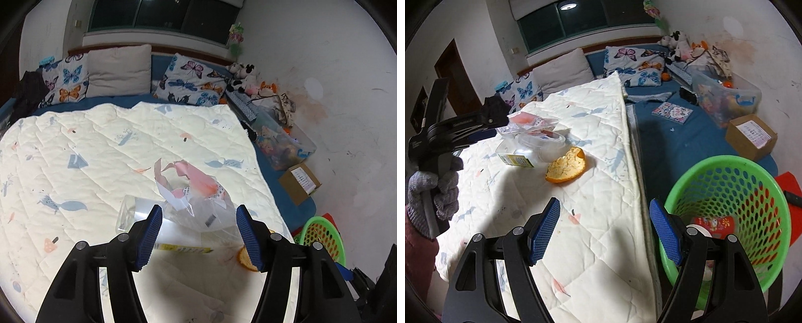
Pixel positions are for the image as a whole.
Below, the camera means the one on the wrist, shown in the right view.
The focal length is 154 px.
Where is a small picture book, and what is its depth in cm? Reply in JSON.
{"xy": [672, 113], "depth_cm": 79.6}
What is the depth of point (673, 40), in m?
0.993
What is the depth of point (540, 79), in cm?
135.7
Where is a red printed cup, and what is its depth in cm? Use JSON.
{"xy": [715, 223], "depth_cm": 24.8}
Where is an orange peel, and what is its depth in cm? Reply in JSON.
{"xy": [566, 169], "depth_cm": 23.7}
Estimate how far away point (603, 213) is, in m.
0.182
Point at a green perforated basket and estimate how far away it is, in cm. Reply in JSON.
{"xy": [727, 173], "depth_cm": 23.4}
